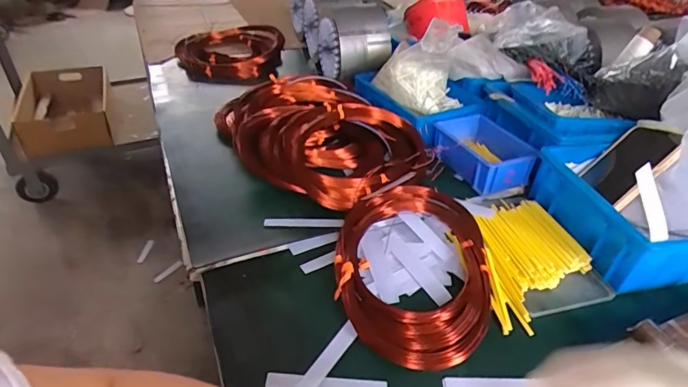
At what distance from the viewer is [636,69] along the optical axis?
0.655 meters

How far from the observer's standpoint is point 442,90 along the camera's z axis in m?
0.758

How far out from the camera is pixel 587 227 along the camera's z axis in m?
0.542

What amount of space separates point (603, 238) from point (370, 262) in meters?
0.271

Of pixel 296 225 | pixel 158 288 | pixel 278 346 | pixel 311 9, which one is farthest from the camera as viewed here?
pixel 158 288

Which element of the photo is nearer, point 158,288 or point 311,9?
point 311,9

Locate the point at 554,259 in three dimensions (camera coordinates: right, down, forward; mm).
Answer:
(245, 77, 514)

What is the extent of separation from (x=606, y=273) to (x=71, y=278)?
1.664 m

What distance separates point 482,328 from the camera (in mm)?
438

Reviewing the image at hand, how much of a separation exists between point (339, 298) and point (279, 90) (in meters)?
0.402

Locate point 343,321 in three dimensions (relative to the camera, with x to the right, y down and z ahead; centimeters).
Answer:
(0.0, 13.4, 46.2)

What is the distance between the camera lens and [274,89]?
0.736 meters

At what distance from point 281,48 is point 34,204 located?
4.570 feet

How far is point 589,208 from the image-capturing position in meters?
0.539

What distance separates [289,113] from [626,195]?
0.473 meters

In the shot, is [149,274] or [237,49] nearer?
[237,49]

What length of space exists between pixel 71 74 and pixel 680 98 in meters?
2.363

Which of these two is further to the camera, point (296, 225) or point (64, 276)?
point (64, 276)

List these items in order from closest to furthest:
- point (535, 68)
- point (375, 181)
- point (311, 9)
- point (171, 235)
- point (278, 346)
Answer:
point (278, 346) → point (375, 181) → point (535, 68) → point (311, 9) → point (171, 235)

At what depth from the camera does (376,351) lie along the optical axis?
1.421 feet

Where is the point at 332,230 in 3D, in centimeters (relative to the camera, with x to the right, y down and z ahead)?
(-1.4, 4.6, 55.3)

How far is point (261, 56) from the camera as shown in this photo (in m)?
0.989

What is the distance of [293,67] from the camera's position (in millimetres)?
1104
